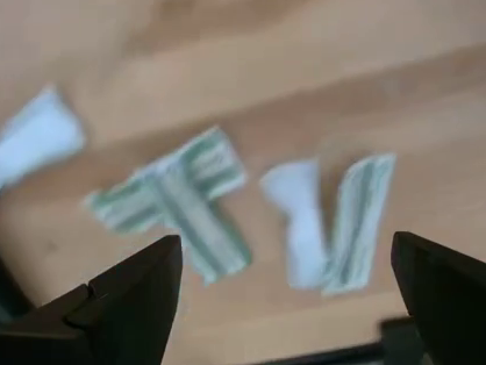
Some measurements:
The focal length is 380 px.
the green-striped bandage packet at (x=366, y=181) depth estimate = 20 centimetres
